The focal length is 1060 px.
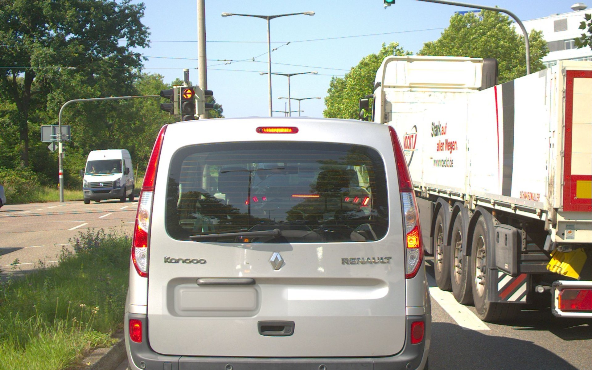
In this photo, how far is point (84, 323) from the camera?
8.66 m

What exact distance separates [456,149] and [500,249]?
2552 millimetres

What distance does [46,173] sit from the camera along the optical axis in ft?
209

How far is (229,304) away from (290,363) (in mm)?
476

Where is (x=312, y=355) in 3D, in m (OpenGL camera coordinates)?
(0.10, -0.93, -5.69)

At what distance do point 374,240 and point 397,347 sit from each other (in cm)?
59

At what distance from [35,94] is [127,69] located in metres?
6.64

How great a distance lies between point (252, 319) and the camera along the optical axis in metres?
5.87

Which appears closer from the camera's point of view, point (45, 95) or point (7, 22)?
point (7, 22)

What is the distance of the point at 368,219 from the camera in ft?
20.8

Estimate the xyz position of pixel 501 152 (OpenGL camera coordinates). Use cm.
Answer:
(184, 25, -937)

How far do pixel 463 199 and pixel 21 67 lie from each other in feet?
210

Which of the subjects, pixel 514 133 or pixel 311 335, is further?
pixel 514 133

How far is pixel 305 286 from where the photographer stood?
5708 mm

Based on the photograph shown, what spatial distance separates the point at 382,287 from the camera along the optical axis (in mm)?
5747

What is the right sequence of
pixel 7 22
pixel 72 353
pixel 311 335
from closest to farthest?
pixel 311 335 → pixel 72 353 → pixel 7 22

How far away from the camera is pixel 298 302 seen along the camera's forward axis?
571 cm

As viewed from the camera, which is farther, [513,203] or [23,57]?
[23,57]

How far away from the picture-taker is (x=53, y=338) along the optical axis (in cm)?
729

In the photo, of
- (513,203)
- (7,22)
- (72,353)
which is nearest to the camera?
(72,353)

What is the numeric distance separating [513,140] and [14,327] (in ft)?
14.0

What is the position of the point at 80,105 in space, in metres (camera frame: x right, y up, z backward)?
(-13.80, 4.85, -68.15)

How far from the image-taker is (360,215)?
6323 mm
